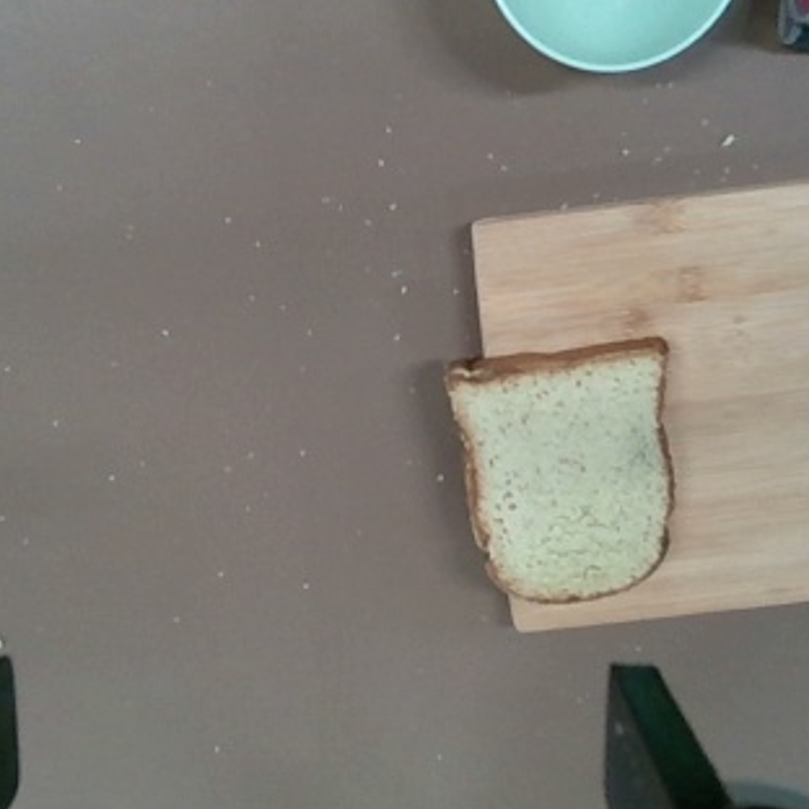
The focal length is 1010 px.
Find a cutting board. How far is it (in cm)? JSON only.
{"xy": [792, 408], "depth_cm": 53.7}
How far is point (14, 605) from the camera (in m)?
0.589
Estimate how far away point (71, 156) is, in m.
0.521
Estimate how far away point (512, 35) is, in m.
0.503
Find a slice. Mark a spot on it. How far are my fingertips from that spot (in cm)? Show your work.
Where the fingertips would meet: pixel (321, 688), depth ≈ 16.4 cm
Slice: pixel (563, 429), depth ≈ 52.2 cm
Ahead = object depth - fingertip depth = 52.2 - 16.4 = 35.8 cm
Right of the fingertips ≈ 10.2 cm
Down from the fingertips ≈ -0.5 cm
Straight-line distance = √(ahead² + right² + down²) = √(35.8² + 10.2² + (-0.5)²) = 37.2 cm
